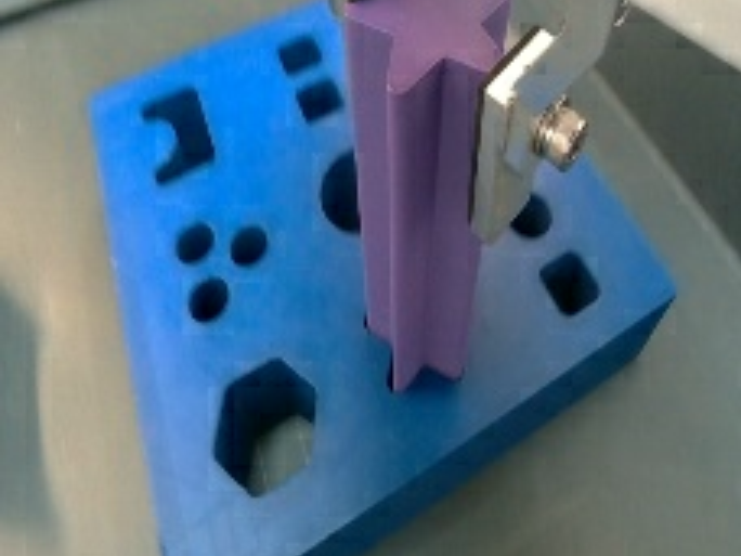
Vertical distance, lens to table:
10 in
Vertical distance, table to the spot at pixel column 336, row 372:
2 in
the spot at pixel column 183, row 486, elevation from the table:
2 in
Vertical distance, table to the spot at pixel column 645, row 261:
2 in
